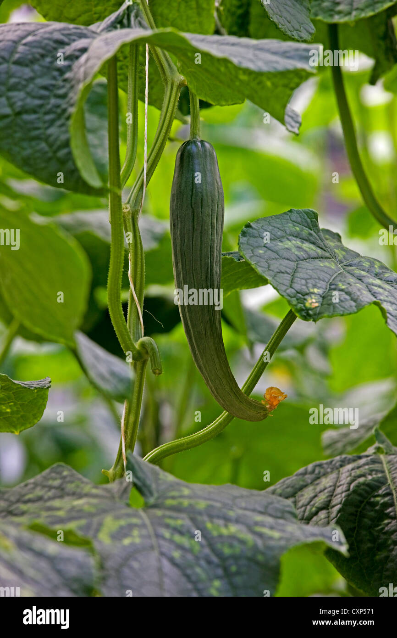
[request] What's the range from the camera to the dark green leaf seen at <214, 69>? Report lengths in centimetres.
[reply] ~81.4 centimetres.
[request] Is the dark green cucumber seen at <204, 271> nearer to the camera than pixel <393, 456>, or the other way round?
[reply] The dark green cucumber seen at <204, 271>.
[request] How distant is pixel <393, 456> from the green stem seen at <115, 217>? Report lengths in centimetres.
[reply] ~46.9 centimetres.
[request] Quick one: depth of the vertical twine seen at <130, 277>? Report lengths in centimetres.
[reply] ~89.3 centimetres.
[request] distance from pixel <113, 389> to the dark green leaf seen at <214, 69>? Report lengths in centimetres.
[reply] ~28.4 centimetres.
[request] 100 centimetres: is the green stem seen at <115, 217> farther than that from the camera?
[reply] No.
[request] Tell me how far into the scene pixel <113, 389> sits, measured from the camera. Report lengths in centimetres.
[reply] ~81.3 centimetres.
